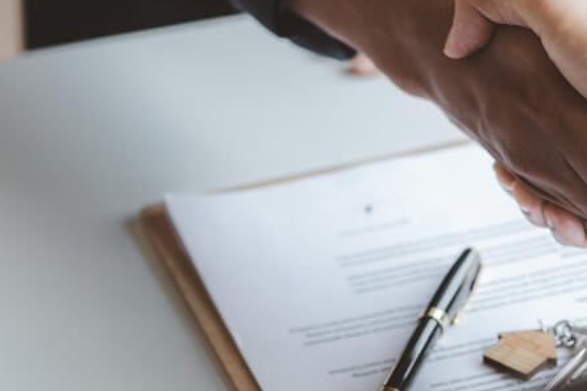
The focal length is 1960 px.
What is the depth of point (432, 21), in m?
0.95
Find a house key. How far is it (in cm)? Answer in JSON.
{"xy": [586, 350], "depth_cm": 85.3}
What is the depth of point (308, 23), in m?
1.02
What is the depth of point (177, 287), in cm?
90.7
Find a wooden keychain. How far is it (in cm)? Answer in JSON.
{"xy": [523, 352], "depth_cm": 84.9}
